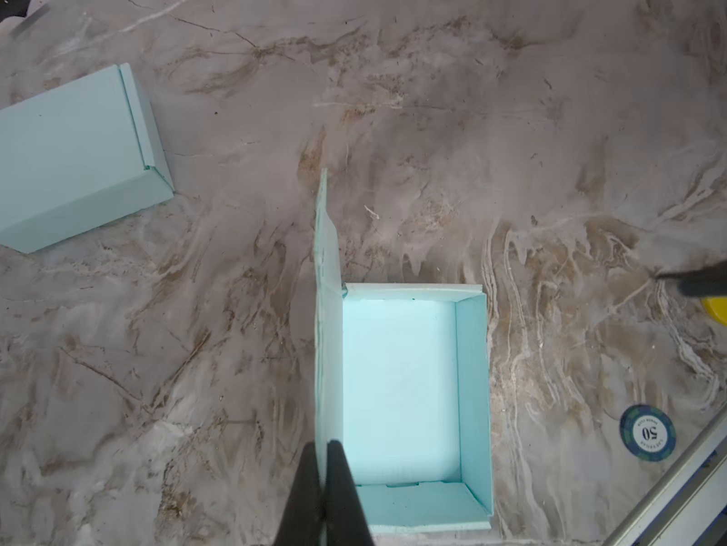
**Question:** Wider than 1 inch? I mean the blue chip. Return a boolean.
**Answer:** true

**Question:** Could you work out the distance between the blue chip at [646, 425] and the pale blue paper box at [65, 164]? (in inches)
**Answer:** 20.4 inches

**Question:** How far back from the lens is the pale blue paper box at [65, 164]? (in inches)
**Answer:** 10.1 inches

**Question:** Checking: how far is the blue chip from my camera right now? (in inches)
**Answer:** 9.8 inches

